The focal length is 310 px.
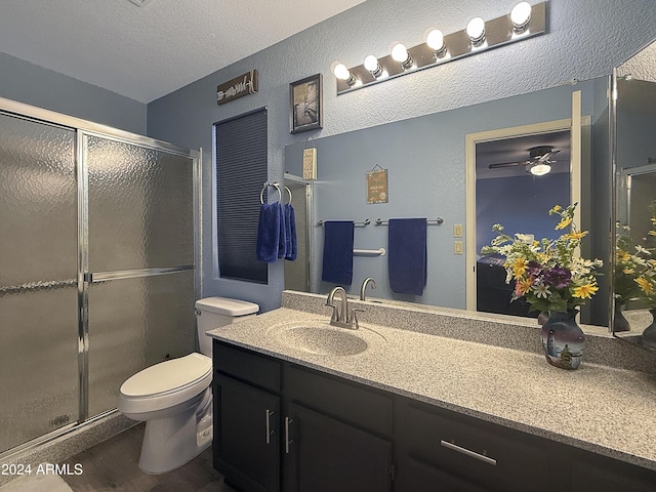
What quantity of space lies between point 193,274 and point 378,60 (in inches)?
77.6

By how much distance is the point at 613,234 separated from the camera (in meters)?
1.04

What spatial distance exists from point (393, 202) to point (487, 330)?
0.71 m

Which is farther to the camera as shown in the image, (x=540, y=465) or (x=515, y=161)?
(x=515, y=161)

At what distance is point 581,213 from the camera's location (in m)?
1.10

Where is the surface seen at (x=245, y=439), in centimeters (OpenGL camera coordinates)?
(-36, -84, -133)

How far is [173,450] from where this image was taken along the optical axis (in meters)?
1.66

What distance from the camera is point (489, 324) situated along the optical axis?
1.25 m

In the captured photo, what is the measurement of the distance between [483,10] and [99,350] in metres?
2.73

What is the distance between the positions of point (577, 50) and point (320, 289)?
1.51m

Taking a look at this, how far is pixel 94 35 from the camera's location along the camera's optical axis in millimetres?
1810

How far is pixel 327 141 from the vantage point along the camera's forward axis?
172 centimetres

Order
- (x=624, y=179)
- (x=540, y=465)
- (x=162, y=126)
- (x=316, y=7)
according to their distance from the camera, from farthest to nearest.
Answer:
(x=162, y=126)
(x=316, y=7)
(x=624, y=179)
(x=540, y=465)

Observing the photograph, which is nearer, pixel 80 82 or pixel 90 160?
pixel 90 160

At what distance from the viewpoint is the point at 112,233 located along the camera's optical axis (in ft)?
6.44

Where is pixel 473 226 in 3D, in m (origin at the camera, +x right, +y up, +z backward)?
(0.62, 0.09, -1.31)

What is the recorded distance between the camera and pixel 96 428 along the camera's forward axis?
186 cm

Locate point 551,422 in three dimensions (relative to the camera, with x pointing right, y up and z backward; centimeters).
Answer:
(53, -42, -73)

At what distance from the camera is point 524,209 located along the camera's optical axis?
1191 mm

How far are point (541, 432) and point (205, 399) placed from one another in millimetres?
1849

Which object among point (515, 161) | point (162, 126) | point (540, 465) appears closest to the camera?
point (540, 465)

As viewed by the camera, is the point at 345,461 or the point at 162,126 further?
the point at 162,126

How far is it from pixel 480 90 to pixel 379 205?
0.65 m
